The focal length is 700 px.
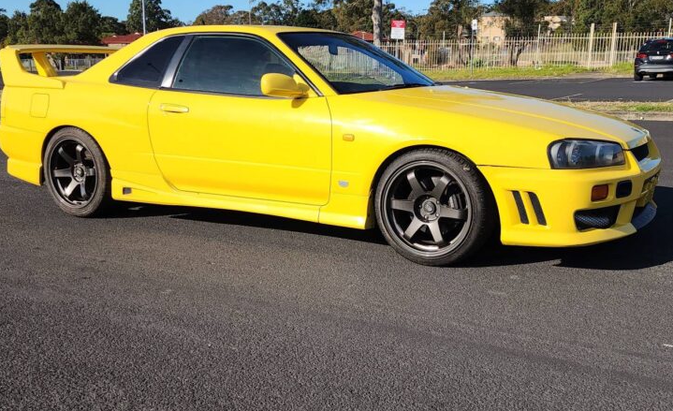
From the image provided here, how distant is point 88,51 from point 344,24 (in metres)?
68.7

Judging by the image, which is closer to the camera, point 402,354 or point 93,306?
point 402,354

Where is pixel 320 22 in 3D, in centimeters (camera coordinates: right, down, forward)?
(-146, -1675, 6414)

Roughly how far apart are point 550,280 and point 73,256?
9.55ft

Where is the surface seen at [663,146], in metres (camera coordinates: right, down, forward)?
(4.10, -0.74, 8.85)

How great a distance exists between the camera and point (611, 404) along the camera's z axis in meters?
2.57

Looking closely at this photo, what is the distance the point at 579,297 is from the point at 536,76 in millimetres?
29623

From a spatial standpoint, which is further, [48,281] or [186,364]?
[48,281]

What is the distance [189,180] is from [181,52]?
36.9 inches

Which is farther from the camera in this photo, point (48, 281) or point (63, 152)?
point (63, 152)

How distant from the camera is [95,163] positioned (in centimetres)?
531

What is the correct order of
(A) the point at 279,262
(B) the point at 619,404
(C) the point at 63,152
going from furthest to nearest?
1. (C) the point at 63,152
2. (A) the point at 279,262
3. (B) the point at 619,404

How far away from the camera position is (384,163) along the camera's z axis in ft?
14.0

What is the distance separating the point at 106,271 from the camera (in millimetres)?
4143

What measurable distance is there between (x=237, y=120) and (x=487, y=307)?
2071 mm

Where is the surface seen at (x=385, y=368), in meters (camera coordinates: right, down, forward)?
(0.20, 0.66, 2.85)

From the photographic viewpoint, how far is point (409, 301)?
362 cm

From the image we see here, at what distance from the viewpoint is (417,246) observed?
4.23m

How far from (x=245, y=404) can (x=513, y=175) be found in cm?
209

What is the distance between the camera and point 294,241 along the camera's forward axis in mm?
4788

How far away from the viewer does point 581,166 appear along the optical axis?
3893mm

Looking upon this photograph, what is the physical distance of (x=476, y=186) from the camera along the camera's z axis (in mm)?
3988

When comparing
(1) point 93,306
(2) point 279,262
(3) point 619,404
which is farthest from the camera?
(2) point 279,262
